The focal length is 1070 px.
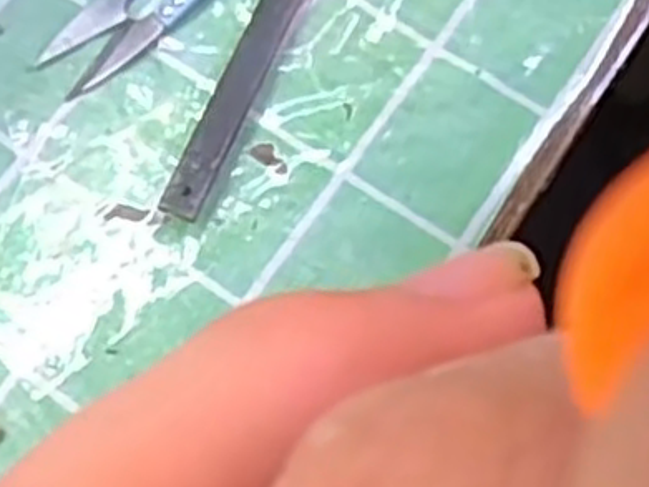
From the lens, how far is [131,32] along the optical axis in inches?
12.24

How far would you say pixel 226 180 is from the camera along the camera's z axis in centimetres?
29.8

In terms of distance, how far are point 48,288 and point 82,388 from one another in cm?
2.9

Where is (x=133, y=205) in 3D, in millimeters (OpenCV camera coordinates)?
(-54, -11, 296)

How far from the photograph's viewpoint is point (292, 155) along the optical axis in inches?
11.91

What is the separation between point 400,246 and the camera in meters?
0.296

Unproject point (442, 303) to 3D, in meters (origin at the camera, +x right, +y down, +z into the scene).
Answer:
(0.008, 0.004, 0.072)

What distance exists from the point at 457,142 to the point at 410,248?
0.035m

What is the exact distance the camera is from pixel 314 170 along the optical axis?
0.301m

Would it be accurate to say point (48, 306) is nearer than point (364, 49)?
Yes

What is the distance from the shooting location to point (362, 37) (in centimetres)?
31.5

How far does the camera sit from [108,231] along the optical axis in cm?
29.3

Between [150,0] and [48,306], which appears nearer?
[48,306]

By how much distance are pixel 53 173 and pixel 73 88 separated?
0.088ft

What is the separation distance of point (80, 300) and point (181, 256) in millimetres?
30

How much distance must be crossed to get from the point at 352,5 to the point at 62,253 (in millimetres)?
113

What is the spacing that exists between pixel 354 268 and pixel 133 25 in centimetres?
9.8

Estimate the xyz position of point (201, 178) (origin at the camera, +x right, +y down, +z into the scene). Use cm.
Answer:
(-3.4, -1.8, 29.0)

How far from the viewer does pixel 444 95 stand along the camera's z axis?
1.019 ft

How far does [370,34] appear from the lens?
1.038 ft
